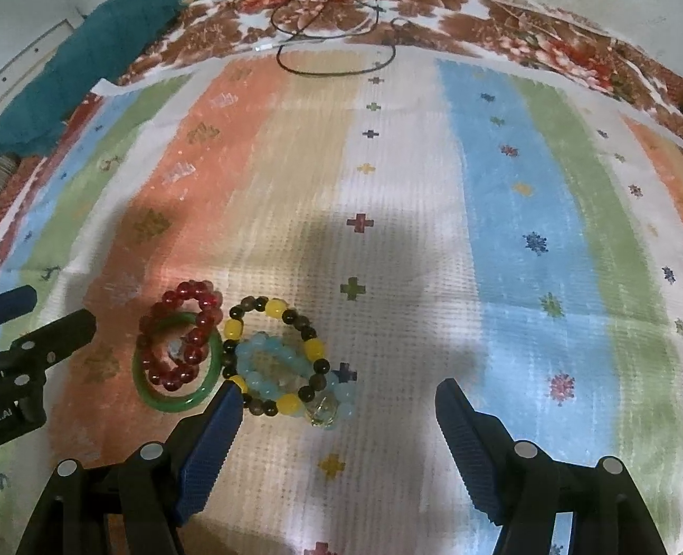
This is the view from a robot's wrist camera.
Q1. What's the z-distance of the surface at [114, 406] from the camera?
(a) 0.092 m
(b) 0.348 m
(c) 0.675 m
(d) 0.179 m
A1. d

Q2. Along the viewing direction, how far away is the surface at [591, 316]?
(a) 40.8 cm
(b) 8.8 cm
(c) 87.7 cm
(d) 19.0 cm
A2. d

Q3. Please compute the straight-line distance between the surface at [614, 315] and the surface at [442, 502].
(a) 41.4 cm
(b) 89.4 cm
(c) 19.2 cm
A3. c

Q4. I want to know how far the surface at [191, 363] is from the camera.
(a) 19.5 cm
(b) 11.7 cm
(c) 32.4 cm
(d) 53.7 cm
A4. a

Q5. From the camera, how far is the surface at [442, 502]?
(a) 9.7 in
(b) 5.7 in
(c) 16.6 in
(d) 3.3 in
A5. b

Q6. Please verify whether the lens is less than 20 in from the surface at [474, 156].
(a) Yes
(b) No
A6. a

